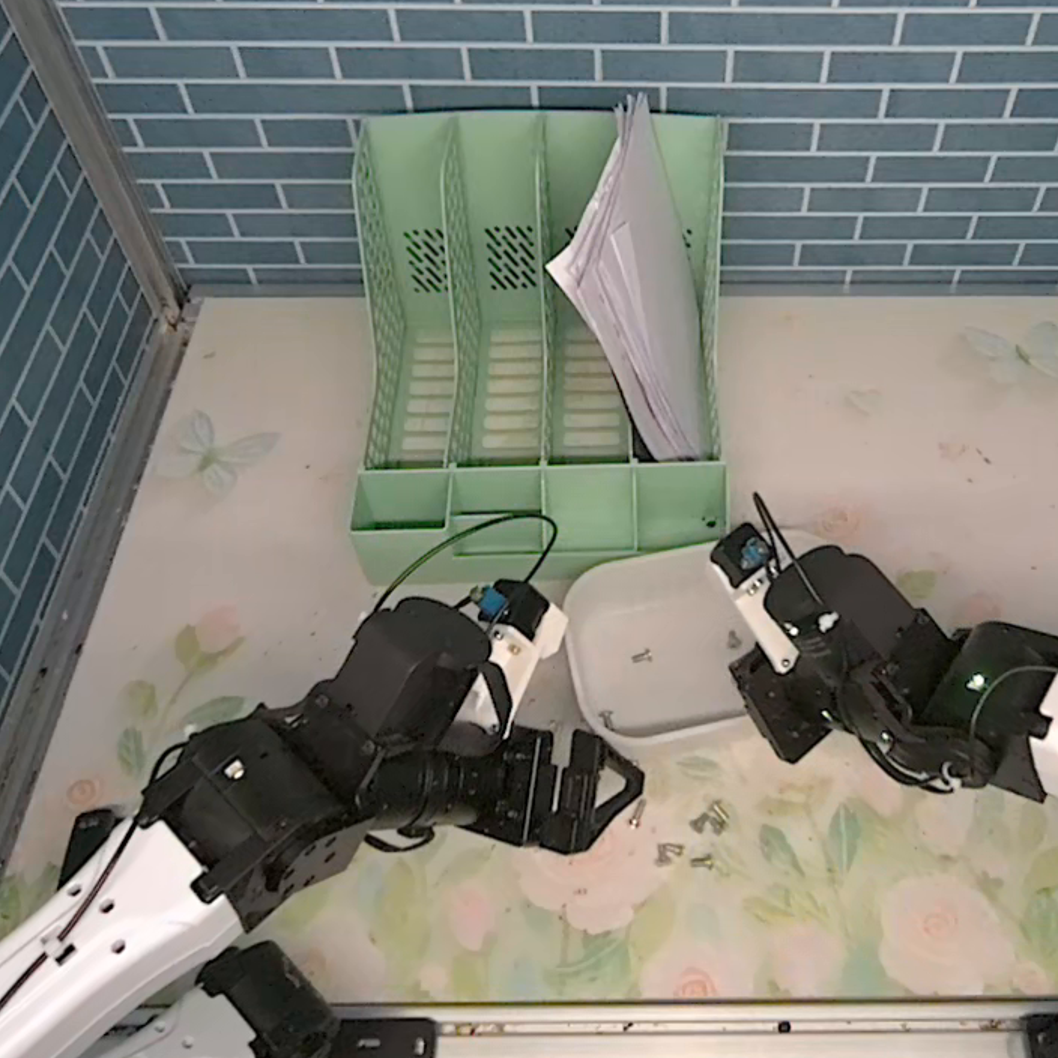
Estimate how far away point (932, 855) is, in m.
0.853
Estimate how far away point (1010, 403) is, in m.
1.145
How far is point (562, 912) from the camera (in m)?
0.822
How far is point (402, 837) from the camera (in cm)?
62.6
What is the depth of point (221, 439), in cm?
110.3
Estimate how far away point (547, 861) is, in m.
0.848
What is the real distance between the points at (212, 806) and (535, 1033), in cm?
39.4
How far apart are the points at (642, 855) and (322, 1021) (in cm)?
26.6
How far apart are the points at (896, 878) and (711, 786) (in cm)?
15.5
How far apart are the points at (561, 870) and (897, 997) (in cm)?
26.0
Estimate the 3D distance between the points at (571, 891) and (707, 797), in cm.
12.6
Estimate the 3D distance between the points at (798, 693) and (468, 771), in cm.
21.5
